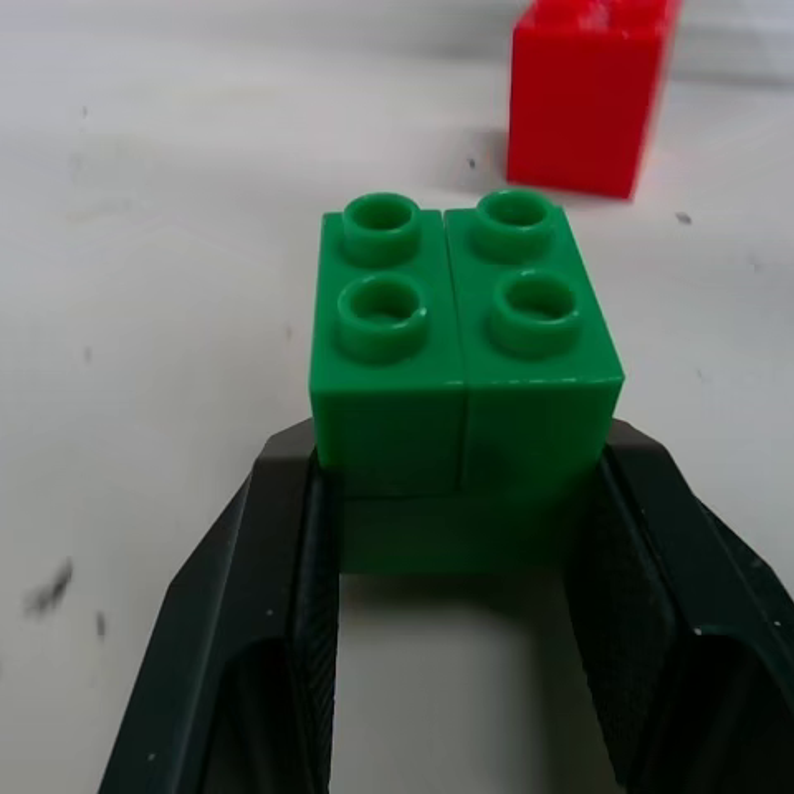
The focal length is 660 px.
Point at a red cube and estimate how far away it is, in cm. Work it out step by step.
Location: (589, 93)
Edges: (510, 80), (656, 101)
Span in pixels = √((656 - 510)² + (101 - 80)²) = 148 px
True span ≈ 3.0 cm
Distance = focal length · true span / span in pixels = 660 · 3.0 / 148 = 13.4 cm
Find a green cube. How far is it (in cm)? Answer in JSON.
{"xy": [452, 358], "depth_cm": 7.2}
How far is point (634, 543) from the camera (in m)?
0.07
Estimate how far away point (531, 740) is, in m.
0.08
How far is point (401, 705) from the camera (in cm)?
8.1
